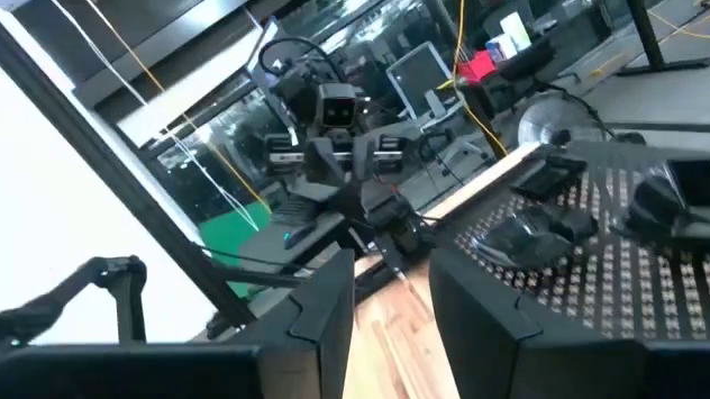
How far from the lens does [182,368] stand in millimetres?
35

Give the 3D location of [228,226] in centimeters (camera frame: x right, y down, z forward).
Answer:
(-119.0, 25.4, 344.9)

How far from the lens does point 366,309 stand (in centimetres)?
71.8

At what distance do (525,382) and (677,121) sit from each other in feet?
9.223

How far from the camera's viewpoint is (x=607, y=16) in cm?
384.1

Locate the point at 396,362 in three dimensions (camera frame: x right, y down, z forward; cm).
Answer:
(6.2, 24.7, 54.9)

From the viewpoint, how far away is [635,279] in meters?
0.254

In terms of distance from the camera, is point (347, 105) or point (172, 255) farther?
point (172, 255)

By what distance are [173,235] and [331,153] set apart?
1.298ft

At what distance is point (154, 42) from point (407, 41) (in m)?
2.394

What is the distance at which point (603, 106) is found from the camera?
2.801 m

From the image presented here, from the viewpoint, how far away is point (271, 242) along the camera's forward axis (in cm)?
134.0

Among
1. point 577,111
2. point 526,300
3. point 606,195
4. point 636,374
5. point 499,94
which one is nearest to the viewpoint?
point 636,374

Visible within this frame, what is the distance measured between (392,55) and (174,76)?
2.124 metres

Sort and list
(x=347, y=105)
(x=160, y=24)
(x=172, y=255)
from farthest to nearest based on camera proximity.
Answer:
(x=160, y=24)
(x=172, y=255)
(x=347, y=105)

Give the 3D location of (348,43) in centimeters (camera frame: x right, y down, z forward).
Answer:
(-6.1, -158.0, 367.5)

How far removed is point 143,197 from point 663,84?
329.8cm

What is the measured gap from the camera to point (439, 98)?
323.6 cm

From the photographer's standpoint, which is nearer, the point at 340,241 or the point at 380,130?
the point at 380,130

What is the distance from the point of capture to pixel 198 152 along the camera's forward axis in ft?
11.577

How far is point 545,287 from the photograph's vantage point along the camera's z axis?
29.7 cm

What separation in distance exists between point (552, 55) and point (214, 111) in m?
3.218

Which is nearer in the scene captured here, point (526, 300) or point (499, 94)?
point (526, 300)
